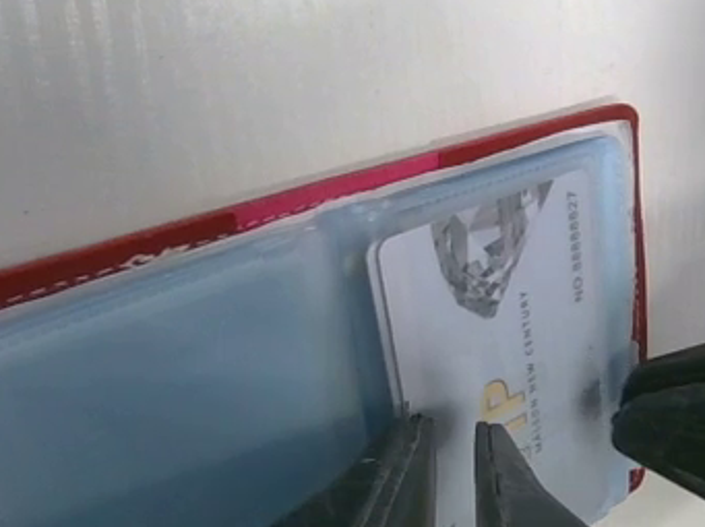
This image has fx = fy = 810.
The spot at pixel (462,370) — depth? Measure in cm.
About 16 cm from the camera.
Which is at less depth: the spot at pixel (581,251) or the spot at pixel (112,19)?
It's the spot at pixel (112,19).
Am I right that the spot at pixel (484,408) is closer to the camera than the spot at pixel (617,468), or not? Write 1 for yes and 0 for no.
1
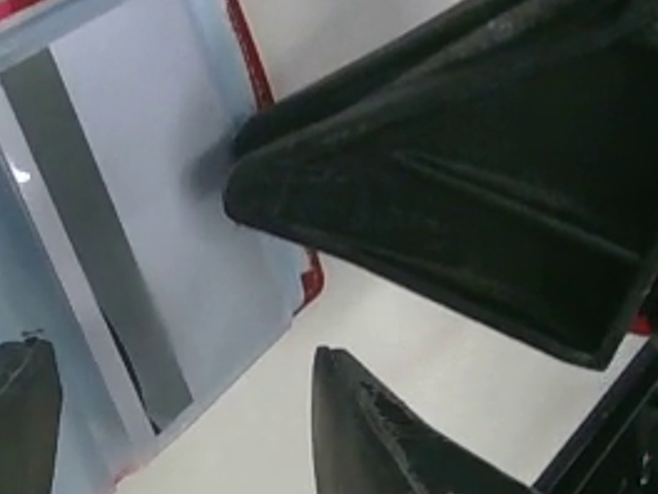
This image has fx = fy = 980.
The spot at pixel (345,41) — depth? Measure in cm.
About 27 cm from the camera.
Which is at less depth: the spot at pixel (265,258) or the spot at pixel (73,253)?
It's the spot at pixel (73,253).
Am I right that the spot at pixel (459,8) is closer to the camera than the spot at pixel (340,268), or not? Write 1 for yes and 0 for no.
1
